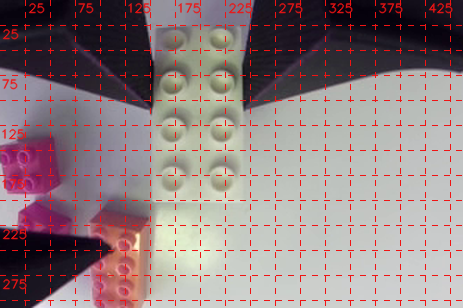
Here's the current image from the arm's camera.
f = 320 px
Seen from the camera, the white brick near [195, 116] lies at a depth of 10.9 centimetres.
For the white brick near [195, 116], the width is 3.2 centimetres.
